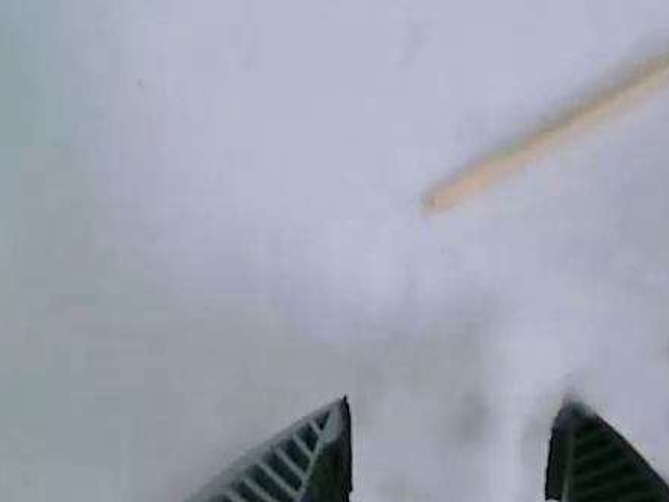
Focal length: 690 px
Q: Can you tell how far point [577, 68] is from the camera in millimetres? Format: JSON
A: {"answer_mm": 151}
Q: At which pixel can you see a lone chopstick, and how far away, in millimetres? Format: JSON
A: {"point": [649, 72], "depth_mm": 149}
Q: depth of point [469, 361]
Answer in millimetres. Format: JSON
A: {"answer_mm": 145}
